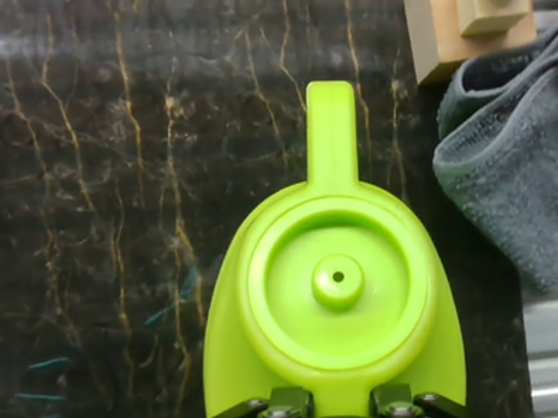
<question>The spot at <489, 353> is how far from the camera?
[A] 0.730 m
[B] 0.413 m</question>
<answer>[B] 0.413 m</answer>
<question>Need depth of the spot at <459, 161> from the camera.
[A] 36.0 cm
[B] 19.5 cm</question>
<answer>[A] 36.0 cm</answer>
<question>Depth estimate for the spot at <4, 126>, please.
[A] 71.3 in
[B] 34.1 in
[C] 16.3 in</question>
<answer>[C] 16.3 in</answer>
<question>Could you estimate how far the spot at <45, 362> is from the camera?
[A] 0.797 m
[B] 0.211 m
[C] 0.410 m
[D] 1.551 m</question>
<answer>[C] 0.410 m</answer>
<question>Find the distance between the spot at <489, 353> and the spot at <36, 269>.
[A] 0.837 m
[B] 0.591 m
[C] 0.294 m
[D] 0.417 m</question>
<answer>[C] 0.294 m</answer>
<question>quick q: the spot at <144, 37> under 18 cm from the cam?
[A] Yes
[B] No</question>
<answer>[B] No</answer>
